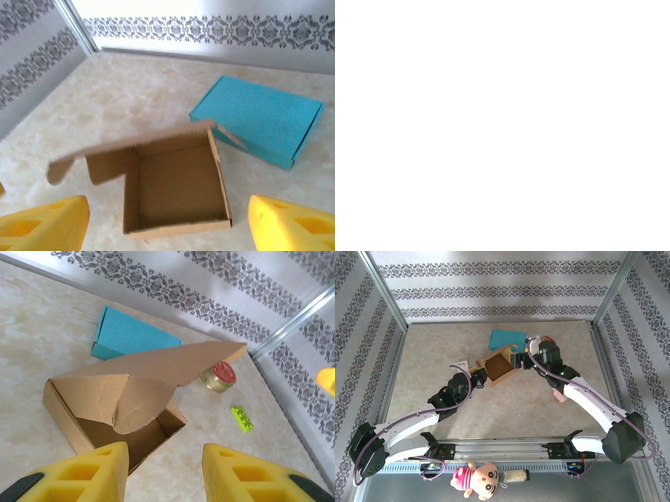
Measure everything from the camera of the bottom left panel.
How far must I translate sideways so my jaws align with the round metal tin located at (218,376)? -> Something like 13.0 cm right.
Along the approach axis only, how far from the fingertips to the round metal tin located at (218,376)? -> 38.3 cm more.
